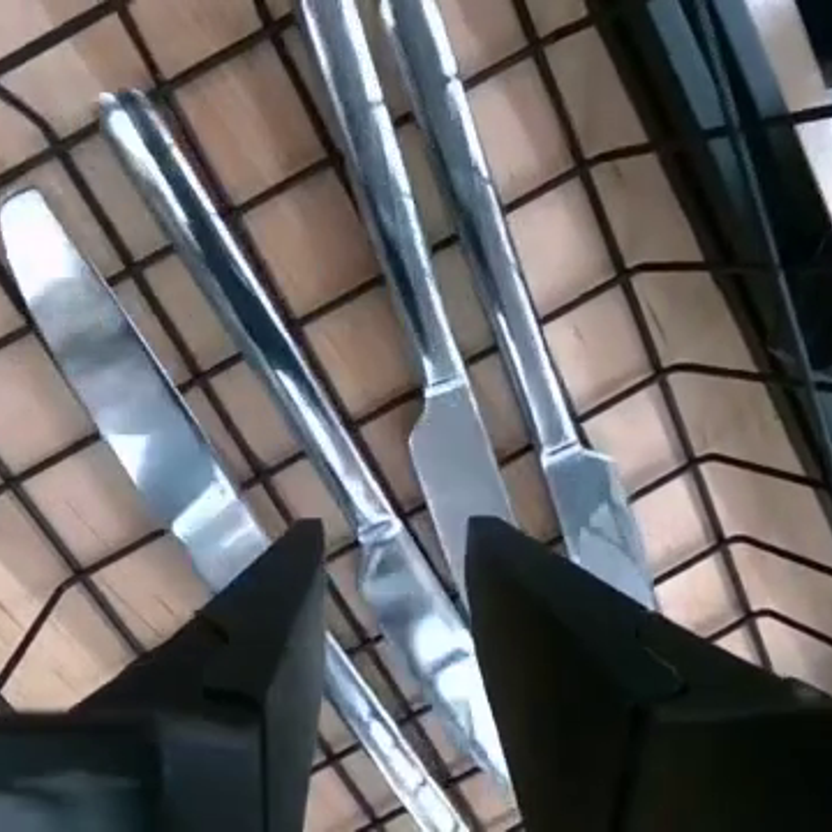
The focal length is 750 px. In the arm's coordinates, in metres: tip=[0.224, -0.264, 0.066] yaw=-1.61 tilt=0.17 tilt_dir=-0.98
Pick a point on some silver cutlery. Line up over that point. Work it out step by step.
Silver cutlery: at (253, 347)
Spot straight below the gripper: (338, 419)
Error right in the image ≈ -0.020 m
Error up in the image ≈ 0.017 m
Image right, in the arm's axes = (cos(yaw), sin(yaw)) = (cos(-1.61), sin(-1.61)) = (-0.039, -0.999)
Image up, in the arm's axes = (-sin(yaw), cos(yaw)) = (0.999, -0.039)
Move = error right × image right + error up × image up = -0.020 × (-0.039, -0.999) + 0.017 × (0.999, -0.039) = (0.018, 0.019) m
Target = tip + move = (0.224, -0.264) + (0.018, 0.019) = (0.242, -0.245) m
Length of the move = √(0.018² + 0.019²) = 0.026 m
Already lined up (within 0.02 m)? 0.026 ≥ 0.02, so no
